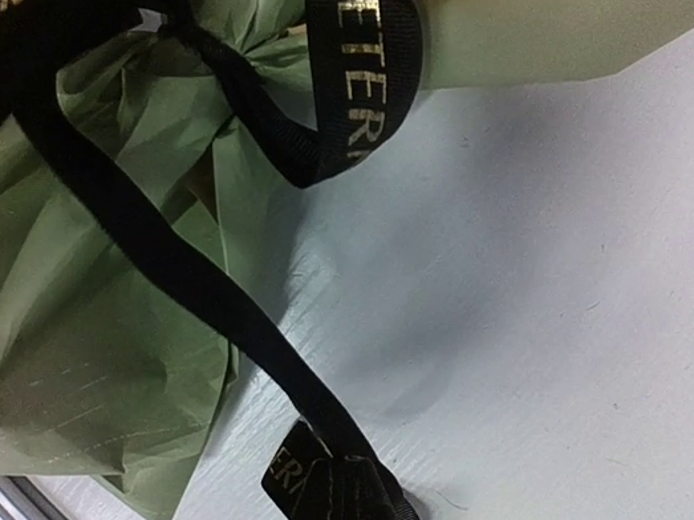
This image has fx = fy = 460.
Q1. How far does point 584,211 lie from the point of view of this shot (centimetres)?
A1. Roughly 14.8 centimetres

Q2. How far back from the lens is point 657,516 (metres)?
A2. Roughly 0.159 metres

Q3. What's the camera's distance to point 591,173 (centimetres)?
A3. Roughly 14.7 centimetres

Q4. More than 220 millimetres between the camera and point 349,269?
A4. Nope

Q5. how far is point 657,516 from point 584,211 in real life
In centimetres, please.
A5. Roughly 15.3 centimetres

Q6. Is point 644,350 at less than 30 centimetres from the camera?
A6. Yep

